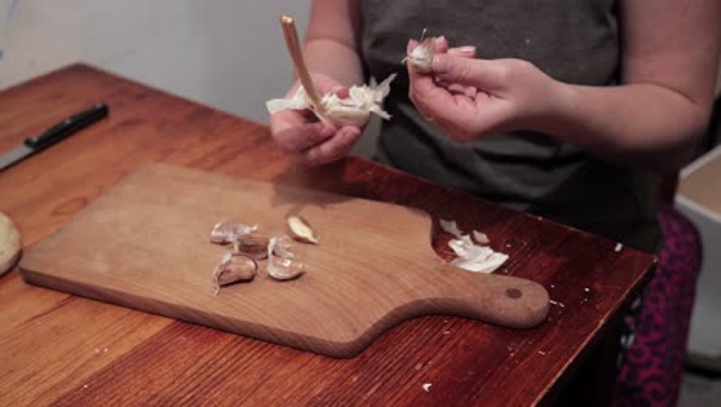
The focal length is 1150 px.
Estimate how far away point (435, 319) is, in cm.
78.6
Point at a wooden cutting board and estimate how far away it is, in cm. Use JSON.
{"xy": [293, 313], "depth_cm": 77.2}
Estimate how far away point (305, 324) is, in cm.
76.3
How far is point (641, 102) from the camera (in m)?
0.90
